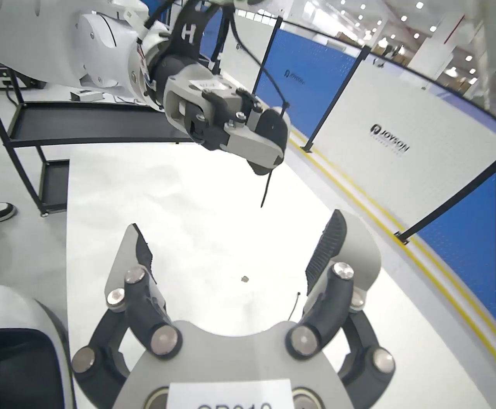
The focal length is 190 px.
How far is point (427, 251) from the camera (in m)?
1.596
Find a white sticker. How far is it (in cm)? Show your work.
Location: (260, 394)
Opposite edges: (168, 394), (291, 394)
Size in pixels = 291 - 168 = 123 px
Real size ≈ 3.1 cm
Depth = focal length × real size / size in pixels = 190 × 3.1 / 123 = 4.8 cm
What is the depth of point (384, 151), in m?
1.257
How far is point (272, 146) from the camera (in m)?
0.156
